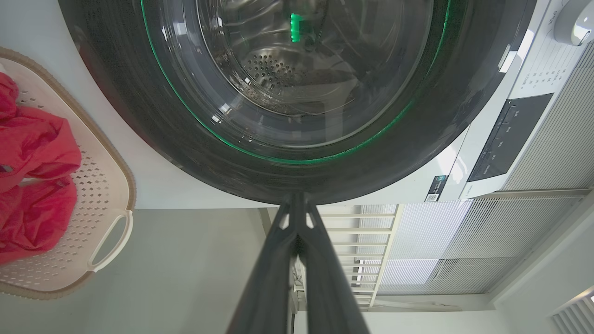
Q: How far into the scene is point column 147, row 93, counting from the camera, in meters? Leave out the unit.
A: 0.277
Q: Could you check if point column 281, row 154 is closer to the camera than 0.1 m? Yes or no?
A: no
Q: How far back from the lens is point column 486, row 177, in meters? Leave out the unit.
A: 0.378
